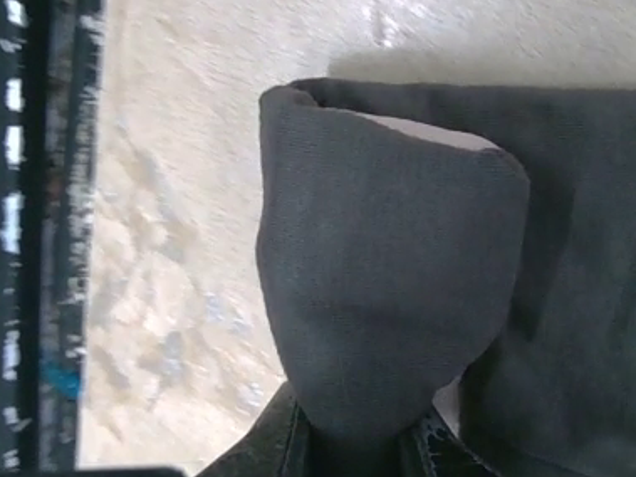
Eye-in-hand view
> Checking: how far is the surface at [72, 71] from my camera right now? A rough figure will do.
7 inches
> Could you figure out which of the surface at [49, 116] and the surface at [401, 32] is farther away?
the surface at [49, 116]
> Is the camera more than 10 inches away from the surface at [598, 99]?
no
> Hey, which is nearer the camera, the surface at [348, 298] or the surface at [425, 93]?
the surface at [348, 298]
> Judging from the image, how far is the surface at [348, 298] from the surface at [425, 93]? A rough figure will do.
2 inches
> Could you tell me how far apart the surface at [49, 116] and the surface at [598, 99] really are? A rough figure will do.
5 inches
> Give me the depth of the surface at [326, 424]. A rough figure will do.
4 inches
